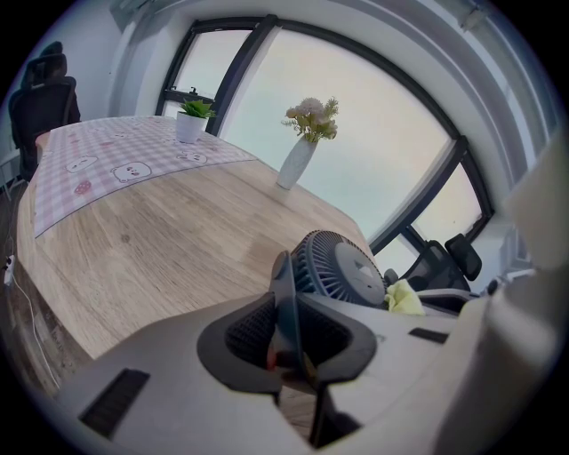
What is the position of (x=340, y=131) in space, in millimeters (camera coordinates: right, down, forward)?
(386, -667, 769)

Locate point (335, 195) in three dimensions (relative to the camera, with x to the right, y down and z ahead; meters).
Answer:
(0.400, -0.254, 0.987)

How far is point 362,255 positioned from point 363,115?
40.92 inches

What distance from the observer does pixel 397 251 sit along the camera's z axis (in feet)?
3.411

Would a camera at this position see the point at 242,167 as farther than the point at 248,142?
No

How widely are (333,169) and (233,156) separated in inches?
28.52

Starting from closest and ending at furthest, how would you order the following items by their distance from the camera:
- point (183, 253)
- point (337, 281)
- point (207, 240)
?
point (337, 281) < point (183, 253) < point (207, 240)

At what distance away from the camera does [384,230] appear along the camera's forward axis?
1003mm

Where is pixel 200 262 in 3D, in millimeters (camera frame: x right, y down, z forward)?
(-100, 42, 143)

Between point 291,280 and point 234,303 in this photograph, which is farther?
point 291,280

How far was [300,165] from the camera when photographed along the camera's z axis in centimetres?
41.5

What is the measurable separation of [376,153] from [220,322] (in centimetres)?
114.0

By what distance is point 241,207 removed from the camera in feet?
0.862

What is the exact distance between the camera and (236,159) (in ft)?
1.501

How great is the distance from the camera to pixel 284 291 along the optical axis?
4.34 inches

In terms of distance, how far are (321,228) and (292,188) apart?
8.61 inches

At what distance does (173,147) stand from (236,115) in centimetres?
88.2

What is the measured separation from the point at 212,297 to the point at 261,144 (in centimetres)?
111.0

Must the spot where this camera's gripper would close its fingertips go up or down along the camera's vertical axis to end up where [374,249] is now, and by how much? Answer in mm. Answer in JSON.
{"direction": "down", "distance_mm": 138}

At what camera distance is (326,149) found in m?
0.854

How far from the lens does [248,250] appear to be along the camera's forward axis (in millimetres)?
195

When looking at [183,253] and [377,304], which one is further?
[183,253]

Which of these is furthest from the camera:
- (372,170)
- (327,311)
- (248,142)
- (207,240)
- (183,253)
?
(248,142)

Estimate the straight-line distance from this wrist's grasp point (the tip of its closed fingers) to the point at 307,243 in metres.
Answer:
0.050

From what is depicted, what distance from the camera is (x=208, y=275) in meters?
0.138

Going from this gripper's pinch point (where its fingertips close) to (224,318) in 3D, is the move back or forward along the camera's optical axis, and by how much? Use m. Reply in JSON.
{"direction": "back", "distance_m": 0.046}

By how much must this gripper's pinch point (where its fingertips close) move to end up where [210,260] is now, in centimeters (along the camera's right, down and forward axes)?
(-9.9, -1.2, 4.2)
